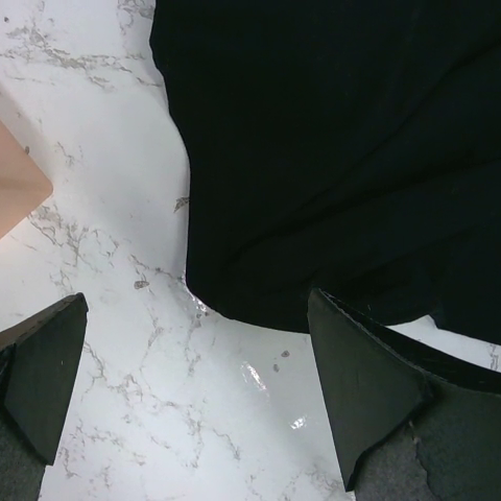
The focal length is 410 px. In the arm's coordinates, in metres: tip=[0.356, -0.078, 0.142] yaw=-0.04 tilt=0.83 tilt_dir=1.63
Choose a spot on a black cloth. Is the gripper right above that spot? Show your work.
Black cloth: at (355, 130)
Spot straight below the gripper: (217, 271)
Gap right in the image ≈ 0.078 m
Gap up in the image ≈ 0.080 m
Image right, in the arm's axes = (cos(yaw), sin(yaw)) = (cos(-0.04), sin(-0.04)) = (0.999, -0.040)
Image up, in the arm's axes = (-sin(yaw), cos(yaw)) = (0.040, 0.999)
Move = gap right * image right + gap up * image up = 0.078 * (0.999, -0.040) + 0.080 * (0.040, 0.999) = (0.081, 0.077) m
Goal = tip + move = (0.356, -0.078) + (0.081, 0.077) = (0.437, -0.001) m
Length of the move = sqrt(0.081^2 + 0.077^2) = 0.112 m
Lined up (within 0.02 m)? 0.112 >= 0.02, so no
